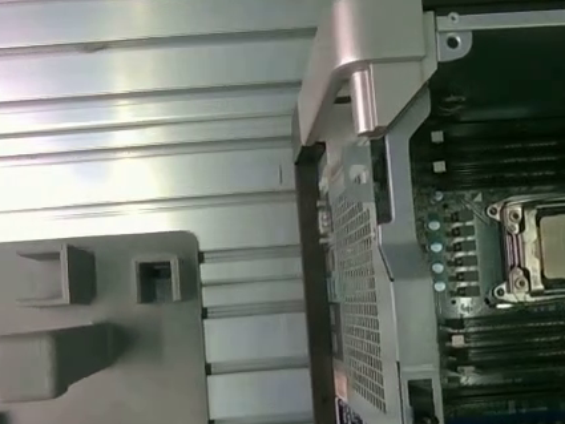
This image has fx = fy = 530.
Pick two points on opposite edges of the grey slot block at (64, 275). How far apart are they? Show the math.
Actual span ≈ 4.7 cm
Opposite edges: (28, 275), (95, 275)
Apparent span = 95 - 28 = 67 px
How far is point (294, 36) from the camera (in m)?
0.381
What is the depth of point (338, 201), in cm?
30.1
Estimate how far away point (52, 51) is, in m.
0.380
